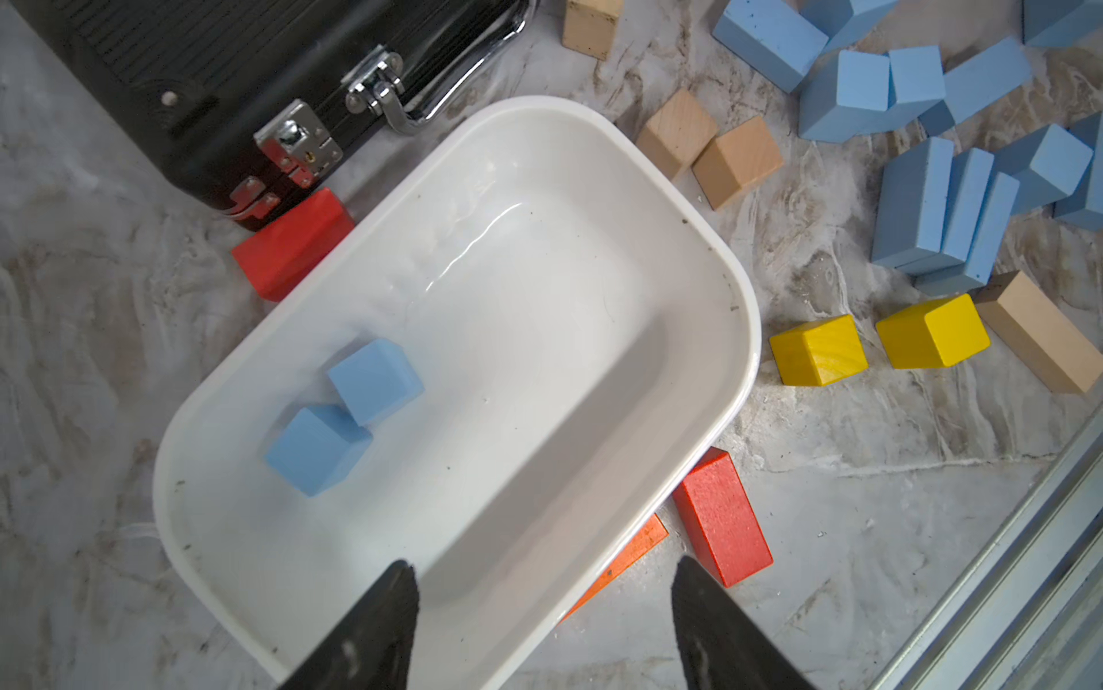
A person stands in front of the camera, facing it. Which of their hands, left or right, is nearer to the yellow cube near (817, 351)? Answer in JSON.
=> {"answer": "left"}
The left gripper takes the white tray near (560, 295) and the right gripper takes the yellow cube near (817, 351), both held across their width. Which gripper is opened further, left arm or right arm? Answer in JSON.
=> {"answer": "left arm"}
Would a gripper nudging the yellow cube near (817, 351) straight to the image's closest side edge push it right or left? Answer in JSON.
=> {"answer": "right"}
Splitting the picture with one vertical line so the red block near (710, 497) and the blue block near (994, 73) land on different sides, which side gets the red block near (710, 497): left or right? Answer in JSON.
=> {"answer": "left"}
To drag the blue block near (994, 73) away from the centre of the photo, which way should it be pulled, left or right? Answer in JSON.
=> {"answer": "right"}
